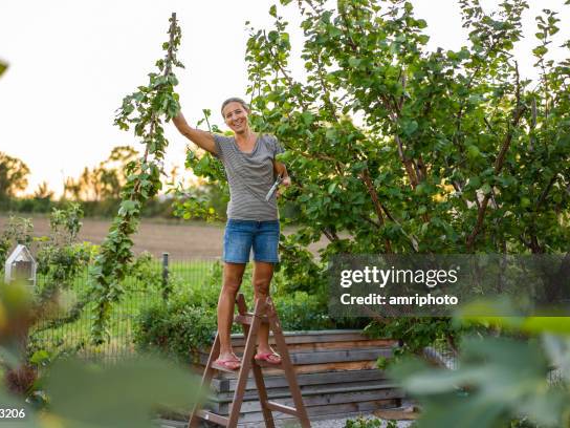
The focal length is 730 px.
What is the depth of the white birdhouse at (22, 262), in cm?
461.5
